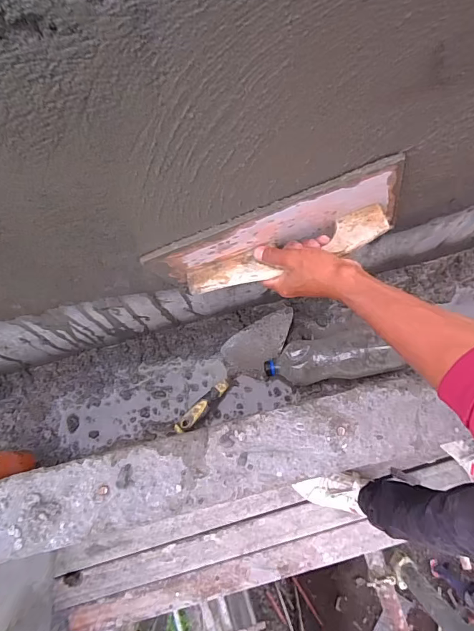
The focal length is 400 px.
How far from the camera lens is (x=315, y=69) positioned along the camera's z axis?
1.020ft

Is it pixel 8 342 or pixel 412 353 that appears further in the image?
pixel 8 342

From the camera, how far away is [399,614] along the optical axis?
1.038 metres

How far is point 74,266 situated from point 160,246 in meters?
0.110

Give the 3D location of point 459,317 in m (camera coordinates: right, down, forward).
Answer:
(0.216, 0.002, 0.388)

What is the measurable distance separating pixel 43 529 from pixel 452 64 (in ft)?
2.069

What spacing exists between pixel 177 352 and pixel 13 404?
0.351 meters

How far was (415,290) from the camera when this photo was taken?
841mm

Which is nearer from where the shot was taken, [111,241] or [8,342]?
[111,241]

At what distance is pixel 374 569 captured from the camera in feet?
3.516

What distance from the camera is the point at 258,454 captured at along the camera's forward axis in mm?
479

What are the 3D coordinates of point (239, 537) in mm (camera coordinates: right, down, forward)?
(7, 603, 1086)

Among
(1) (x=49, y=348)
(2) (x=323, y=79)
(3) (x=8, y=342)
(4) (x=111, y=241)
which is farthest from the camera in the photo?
(1) (x=49, y=348)

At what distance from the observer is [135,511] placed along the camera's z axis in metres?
0.465

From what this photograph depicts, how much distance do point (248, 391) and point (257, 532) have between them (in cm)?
53.1

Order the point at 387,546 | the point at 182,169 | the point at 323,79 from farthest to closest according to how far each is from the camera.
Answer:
1. the point at 387,546
2. the point at 182,169
3. the point at 323,79

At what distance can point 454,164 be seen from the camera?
491 mm

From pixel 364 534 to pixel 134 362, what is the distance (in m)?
0.772

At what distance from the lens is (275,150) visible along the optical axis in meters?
0.387

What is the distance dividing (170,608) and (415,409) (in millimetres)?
945

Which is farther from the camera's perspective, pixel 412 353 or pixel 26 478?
pixel 26 478

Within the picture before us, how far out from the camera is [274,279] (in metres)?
0.533

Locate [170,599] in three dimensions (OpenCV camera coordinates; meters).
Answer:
(-0.176, 0.746, 1.051)
